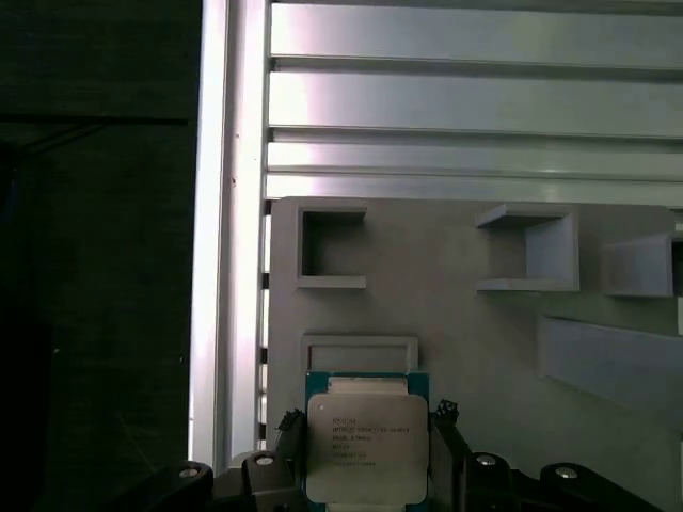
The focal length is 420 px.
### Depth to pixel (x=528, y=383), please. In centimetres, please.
Its depth is about 22.1 cm.

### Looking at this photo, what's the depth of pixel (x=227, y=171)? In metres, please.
Depth: 0.232 m.

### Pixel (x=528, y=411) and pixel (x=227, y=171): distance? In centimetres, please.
That's roughly 20.6 cm.

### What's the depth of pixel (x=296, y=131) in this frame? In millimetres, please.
Depth: 234 mm.

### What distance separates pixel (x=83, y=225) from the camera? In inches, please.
That's 42.0 in.

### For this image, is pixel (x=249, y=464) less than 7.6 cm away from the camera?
No

